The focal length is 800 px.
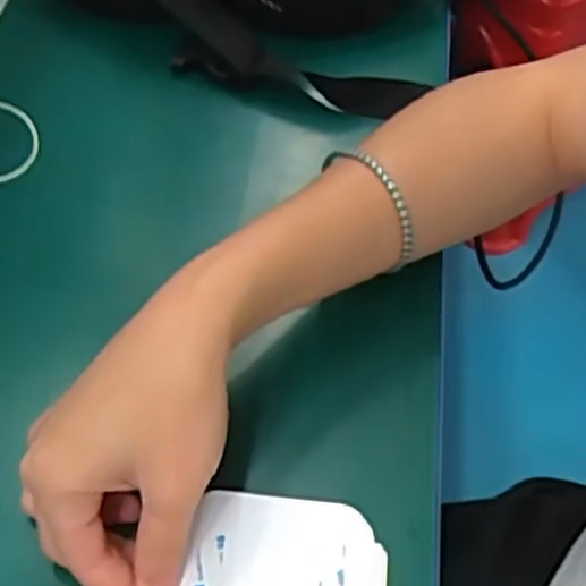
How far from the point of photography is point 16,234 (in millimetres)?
428

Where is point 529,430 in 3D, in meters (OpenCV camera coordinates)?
(0.343, 0.194, 1.176)

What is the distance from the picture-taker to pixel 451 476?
1.18 m

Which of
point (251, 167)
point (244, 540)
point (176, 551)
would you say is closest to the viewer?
point (176, 551)

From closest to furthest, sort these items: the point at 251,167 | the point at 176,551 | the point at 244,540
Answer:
the point at 176,551
the point at 244,540
the point at 251,167

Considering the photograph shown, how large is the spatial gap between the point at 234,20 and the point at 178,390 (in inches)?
10.58

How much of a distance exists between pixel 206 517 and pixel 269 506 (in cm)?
2.6

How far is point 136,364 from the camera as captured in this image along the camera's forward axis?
0.29 meters

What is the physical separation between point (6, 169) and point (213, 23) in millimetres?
148

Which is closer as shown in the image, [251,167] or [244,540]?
[244,540]

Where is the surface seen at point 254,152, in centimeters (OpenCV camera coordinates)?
(-2.3, -8.4, 46.4)

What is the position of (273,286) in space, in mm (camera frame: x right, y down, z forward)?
(-7, -3, 314)

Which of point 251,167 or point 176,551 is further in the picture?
point 251,167

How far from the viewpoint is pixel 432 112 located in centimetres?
36.4

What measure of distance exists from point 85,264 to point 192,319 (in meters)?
0.15

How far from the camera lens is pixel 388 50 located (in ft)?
1.70

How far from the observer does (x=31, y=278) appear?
417 millimetres

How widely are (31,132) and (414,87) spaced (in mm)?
225

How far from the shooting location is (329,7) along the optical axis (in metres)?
0.49

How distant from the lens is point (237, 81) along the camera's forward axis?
47.6 cm

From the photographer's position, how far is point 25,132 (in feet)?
1.50

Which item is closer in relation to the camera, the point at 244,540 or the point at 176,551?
the point at 176,551

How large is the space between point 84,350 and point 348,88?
8.30 inches
